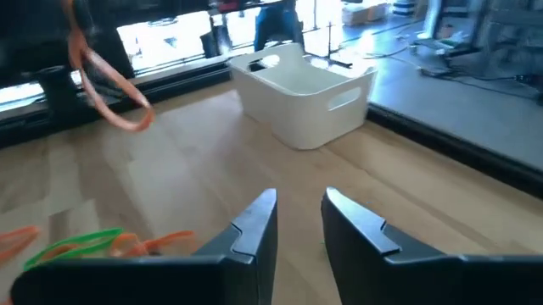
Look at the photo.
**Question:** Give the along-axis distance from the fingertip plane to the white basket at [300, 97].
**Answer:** In the gripper's forward direction, the gap from the tips to the white basket at [300, 97] measures 20.9 centimeters.

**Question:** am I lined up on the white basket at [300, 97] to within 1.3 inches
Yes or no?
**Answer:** yes

